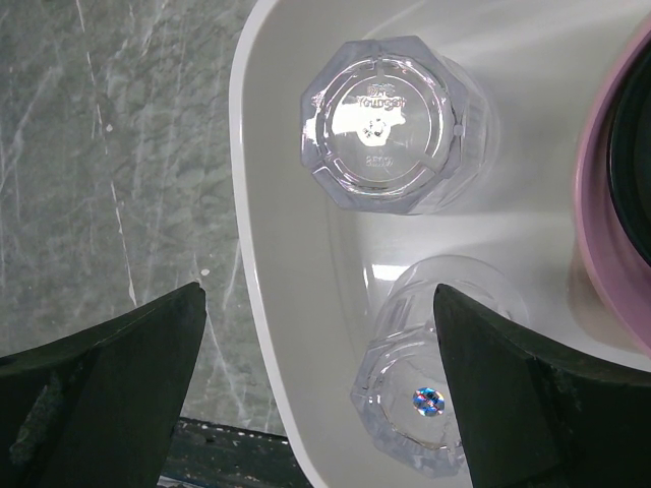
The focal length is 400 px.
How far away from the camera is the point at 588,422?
5.8cm

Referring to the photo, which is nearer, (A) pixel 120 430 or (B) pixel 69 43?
(A) pixel 120 430

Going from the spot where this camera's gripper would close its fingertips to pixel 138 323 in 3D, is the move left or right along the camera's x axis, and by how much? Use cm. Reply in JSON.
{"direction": "left", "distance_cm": 4.4}

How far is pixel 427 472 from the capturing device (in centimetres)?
16.7

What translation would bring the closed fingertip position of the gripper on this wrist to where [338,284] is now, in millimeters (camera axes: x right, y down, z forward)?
(8, 8, 100)

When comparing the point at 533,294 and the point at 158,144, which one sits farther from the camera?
the point at 158,144

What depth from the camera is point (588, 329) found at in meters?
0.21

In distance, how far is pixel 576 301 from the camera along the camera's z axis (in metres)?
0.20

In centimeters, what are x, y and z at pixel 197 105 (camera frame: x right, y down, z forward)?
(-9.7, -9.8, 28.4)

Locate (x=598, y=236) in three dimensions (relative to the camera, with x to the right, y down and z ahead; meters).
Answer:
(0.116, -0.003, 0.173)

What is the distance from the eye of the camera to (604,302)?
6.72 inches

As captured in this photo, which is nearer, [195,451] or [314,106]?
[314,106]

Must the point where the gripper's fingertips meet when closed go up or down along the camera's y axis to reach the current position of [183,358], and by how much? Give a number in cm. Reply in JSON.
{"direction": "down", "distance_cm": 1.9}

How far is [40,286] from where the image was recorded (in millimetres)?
400

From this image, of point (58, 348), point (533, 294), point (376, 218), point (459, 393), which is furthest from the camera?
point (376, 218)

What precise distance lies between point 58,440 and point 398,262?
19.7 cm

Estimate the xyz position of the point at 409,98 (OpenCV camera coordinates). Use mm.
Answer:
(27, -52, 143)

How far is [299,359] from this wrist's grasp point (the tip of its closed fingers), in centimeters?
7.7

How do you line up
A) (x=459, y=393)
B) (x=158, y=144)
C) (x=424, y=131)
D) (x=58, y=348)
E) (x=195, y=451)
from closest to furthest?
(x=58, y=348)
(x=459, y=393)
(x=424, y=131)
(x=158, y=144)
(x=195, y=451)

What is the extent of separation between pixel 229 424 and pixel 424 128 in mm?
297

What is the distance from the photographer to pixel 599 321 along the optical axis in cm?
20.0

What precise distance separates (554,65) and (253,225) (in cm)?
16.7

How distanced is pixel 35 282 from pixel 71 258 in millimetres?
70

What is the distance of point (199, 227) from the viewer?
0.999ft

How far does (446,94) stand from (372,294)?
14.4 cm

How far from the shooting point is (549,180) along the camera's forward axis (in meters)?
0.20

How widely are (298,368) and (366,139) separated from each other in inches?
4.88
